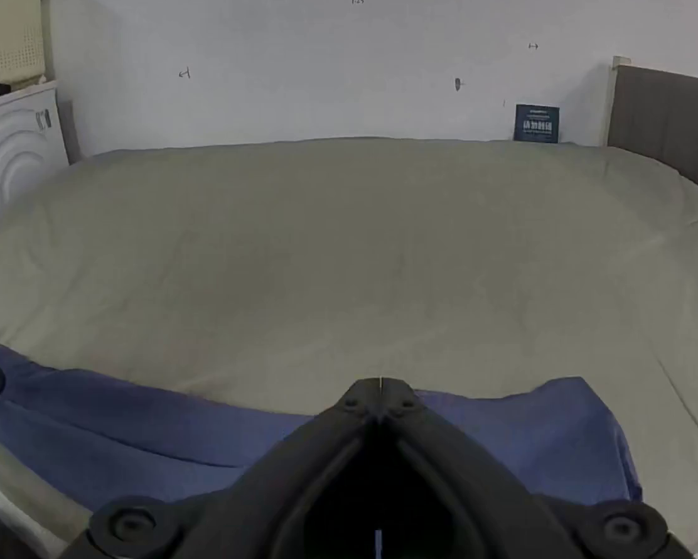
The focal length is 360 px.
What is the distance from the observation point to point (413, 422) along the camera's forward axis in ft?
0.282

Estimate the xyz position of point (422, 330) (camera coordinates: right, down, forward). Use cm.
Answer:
(7.6, 5.5, 37.0)

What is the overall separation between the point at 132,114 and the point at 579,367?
157.8 cm

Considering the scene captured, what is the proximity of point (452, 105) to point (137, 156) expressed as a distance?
1128mm

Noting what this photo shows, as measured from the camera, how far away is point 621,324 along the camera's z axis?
336mm

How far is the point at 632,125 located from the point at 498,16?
0.588m

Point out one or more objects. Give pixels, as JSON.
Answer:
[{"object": "shirt", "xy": [120, 432]}]

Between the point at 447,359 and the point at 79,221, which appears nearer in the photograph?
the point at 447,359

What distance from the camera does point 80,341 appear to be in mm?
358

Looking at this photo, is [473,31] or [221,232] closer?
[221,232]

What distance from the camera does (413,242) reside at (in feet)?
1.679

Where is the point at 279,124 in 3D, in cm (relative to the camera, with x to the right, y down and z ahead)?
(-25.4, -53.6, 116.4)

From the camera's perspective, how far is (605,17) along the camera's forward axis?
0.809m

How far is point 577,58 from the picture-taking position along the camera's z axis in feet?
3.024

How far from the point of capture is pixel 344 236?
0.541 metres

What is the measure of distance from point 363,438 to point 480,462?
2.9cm

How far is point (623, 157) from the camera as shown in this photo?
0.811 m

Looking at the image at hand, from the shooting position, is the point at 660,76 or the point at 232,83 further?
the point at 232,83
